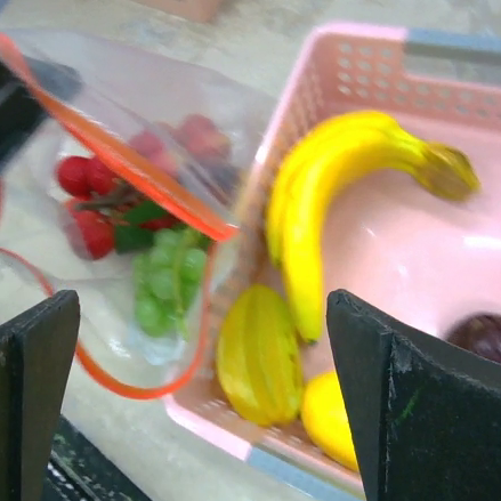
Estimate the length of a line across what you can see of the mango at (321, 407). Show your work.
True size ≈ 5.1 cm
Endpoints: (314, 377), (335, 460)
Apparent size = sqrt((335 - 314)^2 + (460 - 377)^2) = 86 px
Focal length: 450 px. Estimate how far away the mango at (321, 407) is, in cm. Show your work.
Distance = focal length * true size / apparent size = 450 * 5.1 / 86 = 26.7 cm
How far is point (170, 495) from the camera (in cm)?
34.5
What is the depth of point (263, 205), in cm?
31.7
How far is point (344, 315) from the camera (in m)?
0.133
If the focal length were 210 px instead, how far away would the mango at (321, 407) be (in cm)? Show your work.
Distance = focal length * true size / apparent size = 210 * 5.1 / 86 = 12.5 cm
